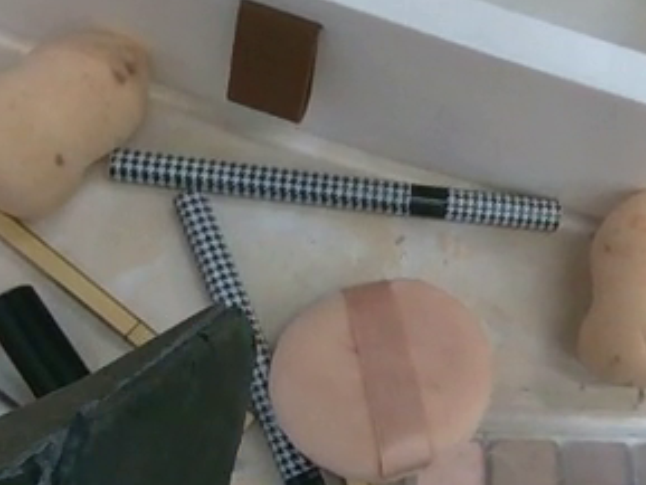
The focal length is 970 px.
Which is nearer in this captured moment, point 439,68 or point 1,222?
point 439,68

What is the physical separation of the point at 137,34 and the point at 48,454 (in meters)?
0.195

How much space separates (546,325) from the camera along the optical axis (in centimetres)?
28.3

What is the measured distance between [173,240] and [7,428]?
0.180 metres

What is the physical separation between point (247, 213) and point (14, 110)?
6.7cm

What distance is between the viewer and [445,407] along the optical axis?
25.0 centimetres

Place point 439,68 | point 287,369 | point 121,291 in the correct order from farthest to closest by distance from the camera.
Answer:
point 121,291
point 287,369
point 439,68

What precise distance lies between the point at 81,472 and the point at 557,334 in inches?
7.97

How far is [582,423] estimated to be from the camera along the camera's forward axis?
10.77 inches

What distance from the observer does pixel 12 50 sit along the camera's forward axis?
0.982 feet

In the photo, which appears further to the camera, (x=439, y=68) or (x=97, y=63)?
(x=97, y=63)

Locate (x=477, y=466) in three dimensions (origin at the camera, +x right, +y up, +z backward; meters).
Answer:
(0.043, -0.062, -0.268)

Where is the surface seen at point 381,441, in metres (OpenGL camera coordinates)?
(0.015, -0.050, -0.245)

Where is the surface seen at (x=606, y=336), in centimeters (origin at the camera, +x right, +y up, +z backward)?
(7.7, -2.6, -25.6)

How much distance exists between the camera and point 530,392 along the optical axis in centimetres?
27.6

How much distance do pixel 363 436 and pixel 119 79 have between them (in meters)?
0.114

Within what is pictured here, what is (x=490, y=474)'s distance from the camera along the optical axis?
10.54 inches

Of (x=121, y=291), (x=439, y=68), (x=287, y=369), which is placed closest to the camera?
(x=439, y=68)

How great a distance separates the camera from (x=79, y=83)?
0.264 m

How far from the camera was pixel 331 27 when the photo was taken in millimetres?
236

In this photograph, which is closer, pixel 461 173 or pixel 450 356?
pixel 450 356

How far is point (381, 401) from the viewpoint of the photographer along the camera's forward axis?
9.88 inches

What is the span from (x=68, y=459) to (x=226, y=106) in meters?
0.207
